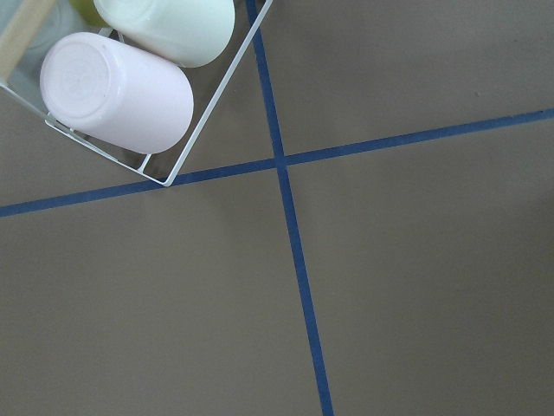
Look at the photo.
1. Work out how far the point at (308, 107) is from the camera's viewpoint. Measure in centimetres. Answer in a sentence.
From the viewpoint of this photo, the point at (308, 107) is 40.4 centimeters away.
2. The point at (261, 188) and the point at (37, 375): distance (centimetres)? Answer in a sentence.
The estimated distance from the point at (37, 375) to the point at (261, 188) is 27.5 centimeters.
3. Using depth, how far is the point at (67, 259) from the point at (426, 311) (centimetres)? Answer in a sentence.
The estimated distance from the point at (426, 311) to the point at (67, 259) is 34.8 centimeters.
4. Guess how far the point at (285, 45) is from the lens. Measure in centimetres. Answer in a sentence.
The camera's distance to the point at (285, 45) comes out to 41.1 centimeters.
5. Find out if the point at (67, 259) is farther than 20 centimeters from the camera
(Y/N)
Y
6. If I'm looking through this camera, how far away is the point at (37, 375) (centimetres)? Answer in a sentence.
The range from the camera to the point at (37, 375) is 37.6 centimeters.
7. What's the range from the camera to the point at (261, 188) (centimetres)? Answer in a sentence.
The camera sees the point at (261, 188) at a depth of 39.6 centimeters.
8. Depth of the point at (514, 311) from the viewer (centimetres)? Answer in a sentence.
Seen from the camera, the point at (514, 311) lies at a depth of 38.3 centimeters.
